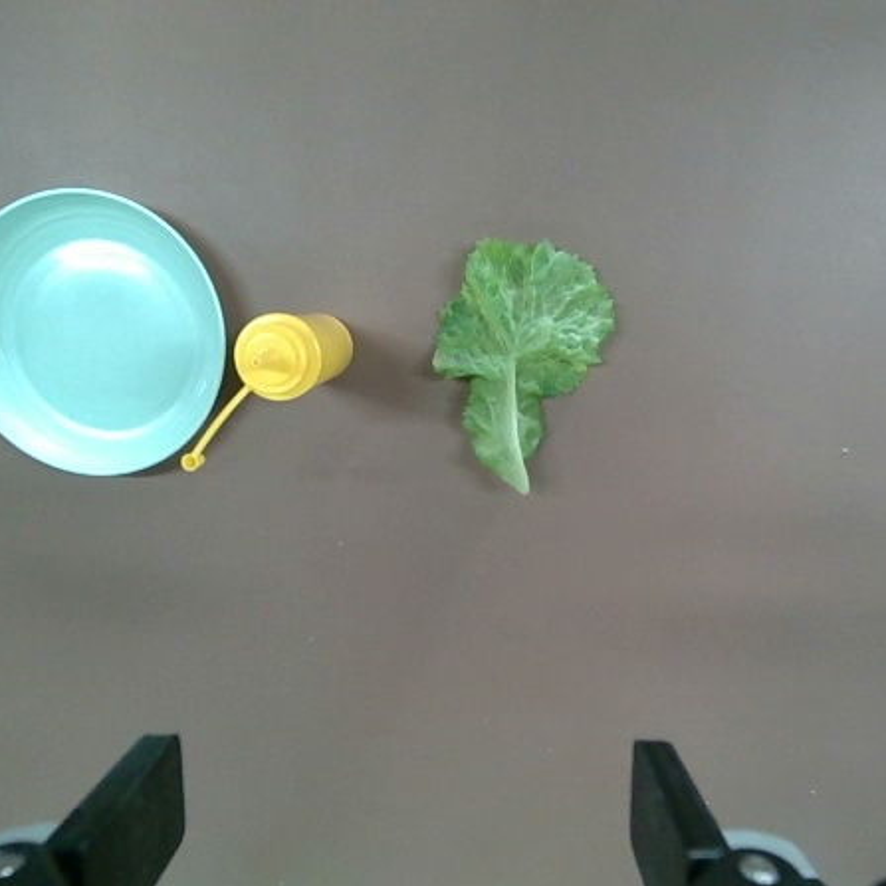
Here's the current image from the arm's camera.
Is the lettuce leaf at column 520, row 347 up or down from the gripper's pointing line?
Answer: up
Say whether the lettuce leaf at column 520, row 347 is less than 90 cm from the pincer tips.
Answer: yes
